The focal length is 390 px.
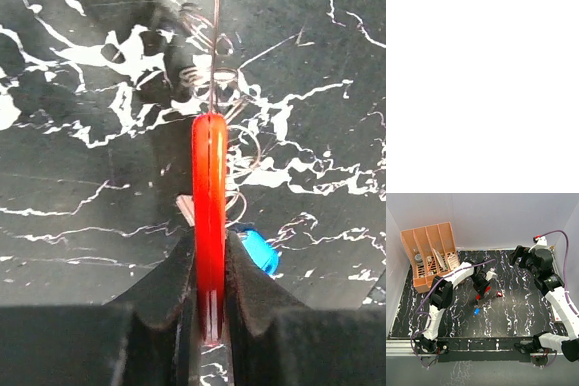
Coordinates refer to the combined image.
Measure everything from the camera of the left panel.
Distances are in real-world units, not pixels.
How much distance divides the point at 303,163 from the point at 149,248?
9.9 cm

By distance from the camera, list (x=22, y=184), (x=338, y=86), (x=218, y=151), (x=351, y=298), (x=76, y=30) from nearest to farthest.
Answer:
(x=218, y=151) → (x=76, y=30) → (x=22, y=184) → (x=338, y=86) → (x=351, y=298)

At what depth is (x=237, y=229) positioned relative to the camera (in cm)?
22.6

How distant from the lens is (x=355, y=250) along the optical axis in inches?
11.64

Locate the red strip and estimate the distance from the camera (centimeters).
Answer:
(210, 194), 8.4 centimeters

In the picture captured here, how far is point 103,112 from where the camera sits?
0.158 m

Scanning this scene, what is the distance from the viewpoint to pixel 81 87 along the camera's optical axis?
5.87 inches

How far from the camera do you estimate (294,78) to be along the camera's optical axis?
18.9cm

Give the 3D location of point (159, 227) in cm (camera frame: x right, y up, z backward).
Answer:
(-1.7, -1.7, -20.1)

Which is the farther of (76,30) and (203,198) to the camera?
(76,30)

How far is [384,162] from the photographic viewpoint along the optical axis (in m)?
0.256

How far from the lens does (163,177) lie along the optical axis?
0.186 metres

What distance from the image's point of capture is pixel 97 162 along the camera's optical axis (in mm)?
168

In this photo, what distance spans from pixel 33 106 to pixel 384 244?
28.2 centimetres

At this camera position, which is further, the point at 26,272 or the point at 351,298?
the point at 351,298

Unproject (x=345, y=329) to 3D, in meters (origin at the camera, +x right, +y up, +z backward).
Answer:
(0.013, -0.011, -0.031)

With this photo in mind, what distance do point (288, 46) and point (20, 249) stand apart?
0.150 meters

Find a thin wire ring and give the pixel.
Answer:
[218, 79]

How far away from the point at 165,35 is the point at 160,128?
3.9cm
